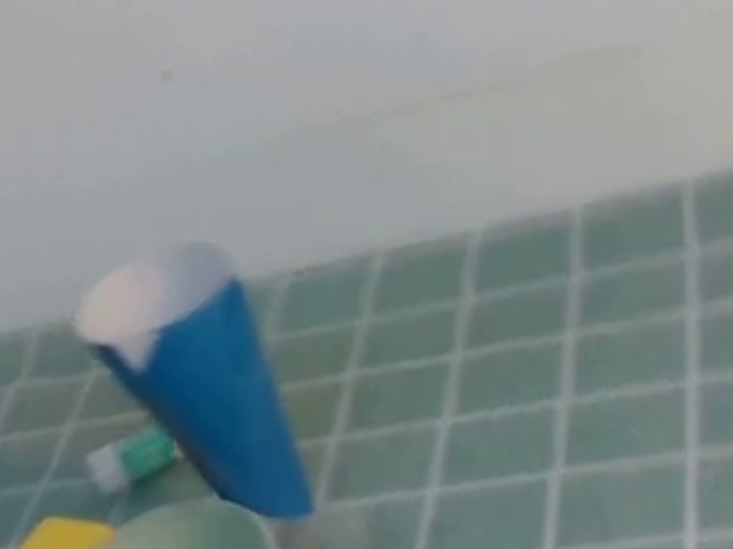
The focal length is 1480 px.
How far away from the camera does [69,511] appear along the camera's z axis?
0.643 meters

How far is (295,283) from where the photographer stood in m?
0.728

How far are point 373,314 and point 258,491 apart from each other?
0.169 m

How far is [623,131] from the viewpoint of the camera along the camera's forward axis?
26.30 inches

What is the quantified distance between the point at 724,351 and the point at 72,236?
1.130 ft

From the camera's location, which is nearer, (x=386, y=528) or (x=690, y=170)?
(x=386, y=528)

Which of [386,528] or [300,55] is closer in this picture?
[386,528]

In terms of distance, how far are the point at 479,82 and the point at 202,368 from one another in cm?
23.7

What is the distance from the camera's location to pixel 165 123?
0.706 m

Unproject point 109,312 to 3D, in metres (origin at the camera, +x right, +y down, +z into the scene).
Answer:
(-0.089, 0.013, 0.509)

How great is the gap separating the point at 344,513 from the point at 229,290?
130 mm

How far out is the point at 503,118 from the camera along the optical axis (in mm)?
673

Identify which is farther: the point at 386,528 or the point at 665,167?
the point at 665,167

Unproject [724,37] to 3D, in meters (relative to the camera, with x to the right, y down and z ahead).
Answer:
(0.147, -0.097, 0.636)

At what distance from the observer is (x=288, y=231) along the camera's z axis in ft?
2.398

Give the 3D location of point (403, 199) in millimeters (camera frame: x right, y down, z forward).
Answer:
(17, -35, 708)

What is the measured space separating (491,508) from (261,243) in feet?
0.781

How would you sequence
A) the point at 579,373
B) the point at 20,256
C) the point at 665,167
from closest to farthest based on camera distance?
the point at 579,373 → the point at 665,167 → the point at 20,256

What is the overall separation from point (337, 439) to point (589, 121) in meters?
0.183

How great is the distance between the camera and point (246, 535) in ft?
1.483

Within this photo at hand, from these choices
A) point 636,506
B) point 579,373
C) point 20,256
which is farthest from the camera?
point 20,256

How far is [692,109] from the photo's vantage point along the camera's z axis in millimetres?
656

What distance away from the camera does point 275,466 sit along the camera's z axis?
0.527m
